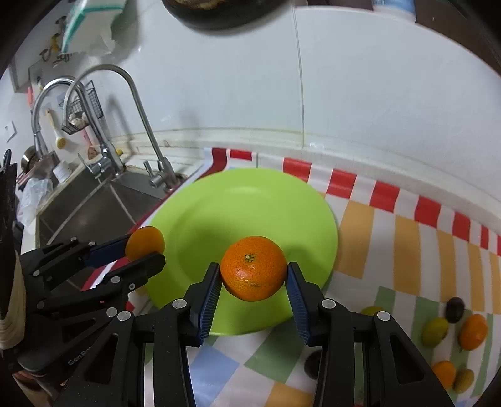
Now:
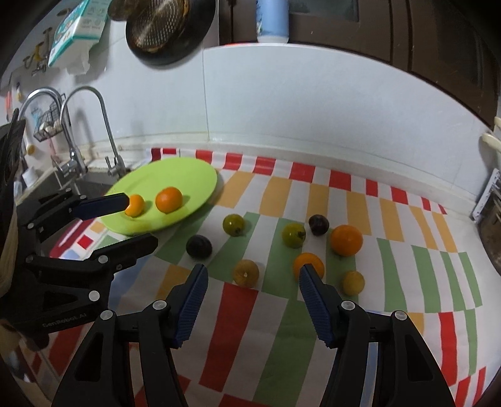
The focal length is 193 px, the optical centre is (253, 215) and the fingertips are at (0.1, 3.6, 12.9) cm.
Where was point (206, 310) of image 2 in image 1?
out of view
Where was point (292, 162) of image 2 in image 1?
[418, 196]
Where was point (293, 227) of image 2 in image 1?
[441, 325]
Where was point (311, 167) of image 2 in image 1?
[437, 206]
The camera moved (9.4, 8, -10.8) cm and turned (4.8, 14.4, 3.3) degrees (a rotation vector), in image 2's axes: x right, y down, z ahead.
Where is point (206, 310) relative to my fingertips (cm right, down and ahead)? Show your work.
Match in image 1: out of view, so can't triangulate
Depth by eye: about 16.6 cm
Right of the camera: about -4.5 cm
Down from the camera: about 9.1 cm
From the fingertips = (right, down, depth) - fingertips = (-4.5, 9.1, 16.6) - (0.1, 3.6, 12.9) = (-4.6, 5.5, 3.7) cm
If I closed now, would that point be between the fingertips? no
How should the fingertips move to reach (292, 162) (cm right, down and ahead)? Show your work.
Match in image 1: (418, 196)
Lens distortion: too large to triangulate
Depth by eye: about 34.9 cm
Right of the camera: about 7.4 cm
Down from the camera: about -9.9 cm
From the fingertips = (right, down, depth) - fingertips = (7.4, -9.9, 34.9) - (0.1, 3.6, 12.9) = (7.3, -13.5, 22.0) cm
If I closed now, would that point be between the fingertips? no
